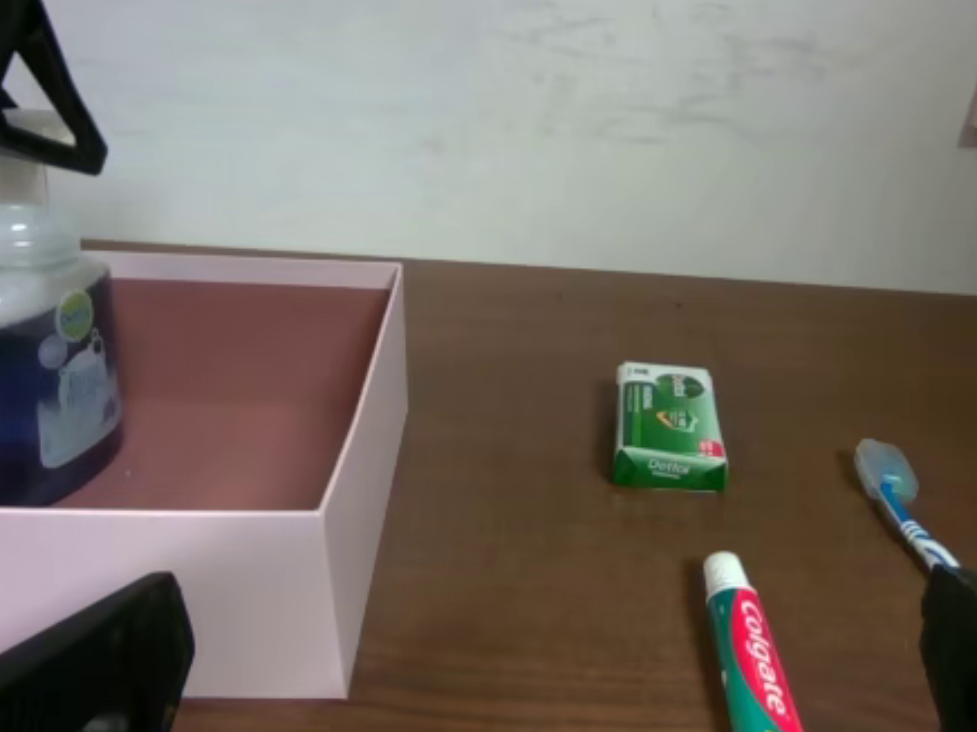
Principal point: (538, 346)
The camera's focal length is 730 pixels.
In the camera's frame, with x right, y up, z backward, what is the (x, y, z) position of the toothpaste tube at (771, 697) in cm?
[8.2, -12.3, -25.4]
